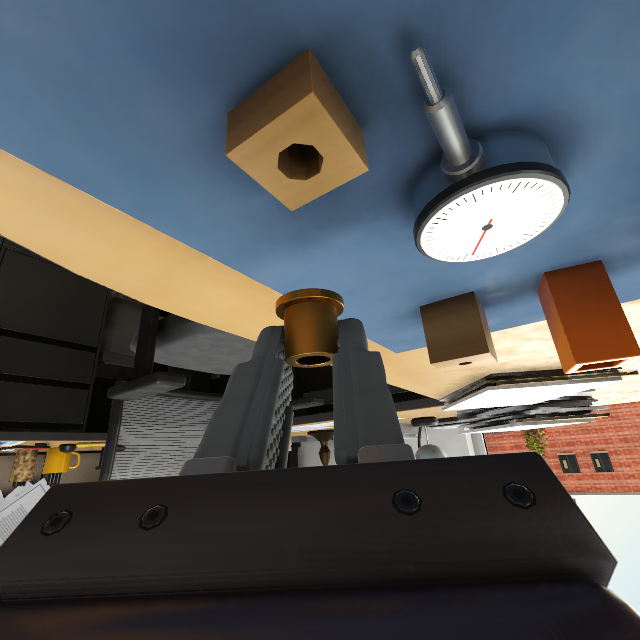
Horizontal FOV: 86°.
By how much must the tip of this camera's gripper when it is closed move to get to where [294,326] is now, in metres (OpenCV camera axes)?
(-0.008, -0.011, -0.017)

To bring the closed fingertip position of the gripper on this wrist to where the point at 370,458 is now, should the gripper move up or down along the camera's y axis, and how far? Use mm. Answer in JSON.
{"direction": "down", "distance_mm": 17}

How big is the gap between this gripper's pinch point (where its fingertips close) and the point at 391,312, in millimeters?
134

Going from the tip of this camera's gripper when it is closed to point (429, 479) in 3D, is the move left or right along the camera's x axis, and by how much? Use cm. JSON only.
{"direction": "right", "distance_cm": 2.1}

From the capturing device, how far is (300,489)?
60 mm

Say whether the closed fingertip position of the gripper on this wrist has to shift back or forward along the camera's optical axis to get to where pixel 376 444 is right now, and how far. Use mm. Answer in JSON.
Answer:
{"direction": "back", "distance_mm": 73}

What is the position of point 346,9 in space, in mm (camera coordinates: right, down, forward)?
(7, -77, 85)

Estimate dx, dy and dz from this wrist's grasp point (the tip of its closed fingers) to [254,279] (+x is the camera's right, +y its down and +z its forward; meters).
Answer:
(-0.038, -0.038, 0.055)

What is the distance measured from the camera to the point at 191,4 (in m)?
0.082

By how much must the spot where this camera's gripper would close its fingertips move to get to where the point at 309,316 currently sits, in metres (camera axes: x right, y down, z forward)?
(-0.002, -0.015, -0.018)

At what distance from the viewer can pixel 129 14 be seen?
8.3 centimetres

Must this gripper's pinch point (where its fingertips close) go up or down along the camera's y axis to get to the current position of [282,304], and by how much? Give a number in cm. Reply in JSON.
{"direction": "up", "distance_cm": 2.0}

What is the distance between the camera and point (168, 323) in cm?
84.0

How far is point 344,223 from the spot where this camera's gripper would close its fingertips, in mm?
62

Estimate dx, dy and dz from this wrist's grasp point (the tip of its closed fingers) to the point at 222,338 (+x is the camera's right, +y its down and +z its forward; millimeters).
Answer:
(-250, 35, 728)

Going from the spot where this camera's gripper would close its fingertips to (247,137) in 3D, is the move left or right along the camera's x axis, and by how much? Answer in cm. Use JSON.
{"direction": "left", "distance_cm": 1.8}

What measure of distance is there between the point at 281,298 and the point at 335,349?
0.031 metres

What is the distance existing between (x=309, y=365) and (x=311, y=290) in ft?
0.110

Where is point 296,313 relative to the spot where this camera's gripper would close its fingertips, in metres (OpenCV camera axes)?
(-0.007, -0.016, -0.016)

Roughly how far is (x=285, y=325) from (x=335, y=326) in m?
0.021
